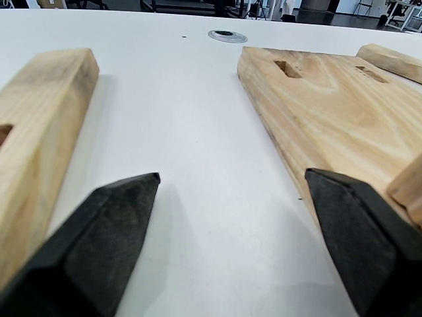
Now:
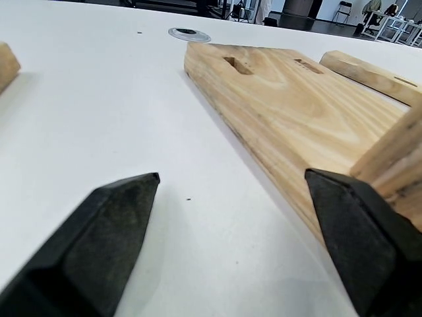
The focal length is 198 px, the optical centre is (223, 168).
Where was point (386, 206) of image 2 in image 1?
on the gripper
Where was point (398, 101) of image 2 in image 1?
out of view
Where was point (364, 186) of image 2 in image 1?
on the gripper
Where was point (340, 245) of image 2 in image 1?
on the gripper
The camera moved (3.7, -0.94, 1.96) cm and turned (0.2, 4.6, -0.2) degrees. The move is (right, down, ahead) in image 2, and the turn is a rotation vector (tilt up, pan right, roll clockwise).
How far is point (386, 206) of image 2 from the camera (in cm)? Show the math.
In image 1: it moves with the camera, so can't triangulate
Depth ≈ 5.9 cm
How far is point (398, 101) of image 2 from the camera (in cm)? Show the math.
In image 1: out of view, so can't triangulate
Depth ≈ 28.9 cm
